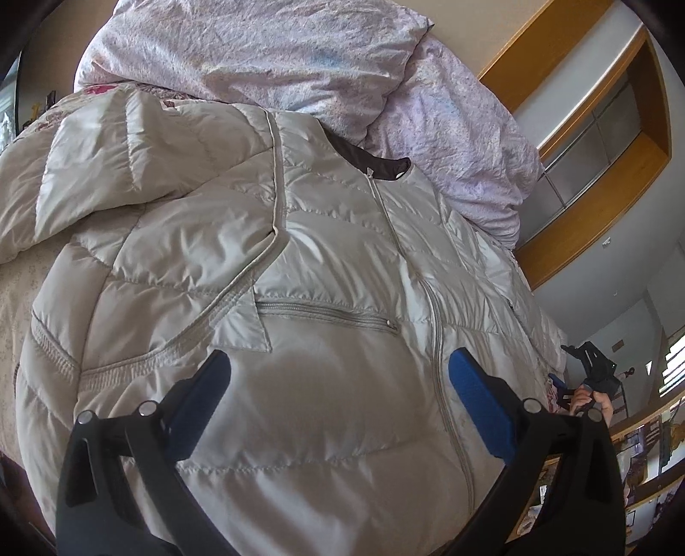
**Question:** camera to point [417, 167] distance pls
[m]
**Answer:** Approx. 0.458 metres

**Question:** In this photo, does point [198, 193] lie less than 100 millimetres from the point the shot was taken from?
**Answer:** No

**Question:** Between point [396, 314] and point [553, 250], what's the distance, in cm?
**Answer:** Approx. 172.7 centimetres

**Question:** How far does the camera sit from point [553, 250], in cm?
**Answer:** Approx. 129.2 centimetres

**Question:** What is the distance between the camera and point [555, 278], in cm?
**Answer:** Approx. 133.2 centimetres

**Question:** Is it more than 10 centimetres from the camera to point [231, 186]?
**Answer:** Yes

